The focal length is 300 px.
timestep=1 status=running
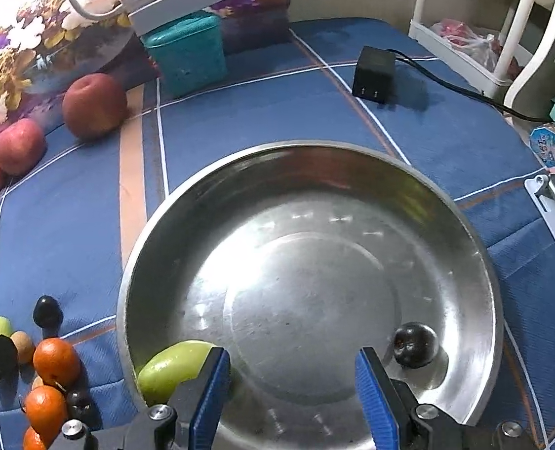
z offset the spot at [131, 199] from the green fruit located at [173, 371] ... 11.1 cm
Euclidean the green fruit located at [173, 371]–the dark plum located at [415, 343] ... 13.1 cm
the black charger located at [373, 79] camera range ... 26.8 cm
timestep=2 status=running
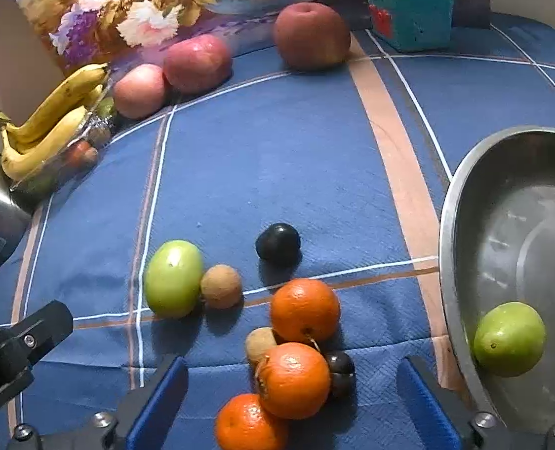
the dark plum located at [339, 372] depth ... 13.2 cm
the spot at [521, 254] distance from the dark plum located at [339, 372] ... 13.9 cm
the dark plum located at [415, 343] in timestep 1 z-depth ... 14.7 cm
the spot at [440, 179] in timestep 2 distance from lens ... 18.7 cm
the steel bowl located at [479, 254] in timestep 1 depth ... 16.0 cm
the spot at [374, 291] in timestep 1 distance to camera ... 18.6 cm
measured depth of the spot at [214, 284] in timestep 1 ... 19.7 cm
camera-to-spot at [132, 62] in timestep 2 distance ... 33.4 cm
